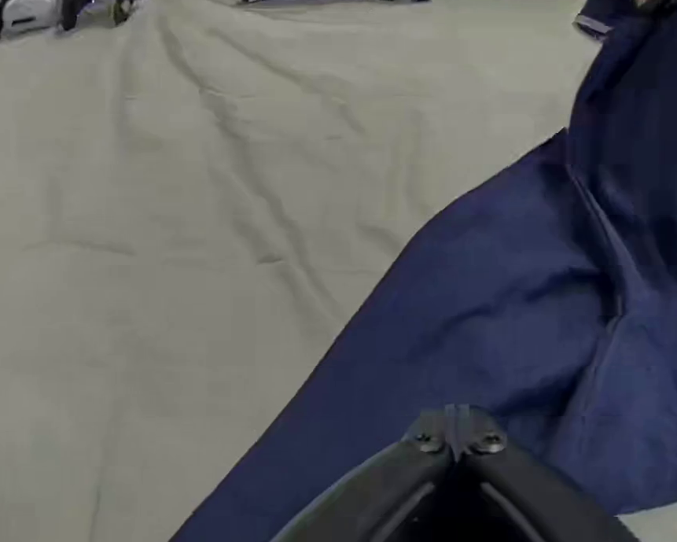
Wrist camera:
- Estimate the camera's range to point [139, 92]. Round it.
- around 46 centimetres
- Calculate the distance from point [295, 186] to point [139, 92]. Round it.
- around 27 centimetres
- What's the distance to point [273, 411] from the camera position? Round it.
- around 24 centimetres
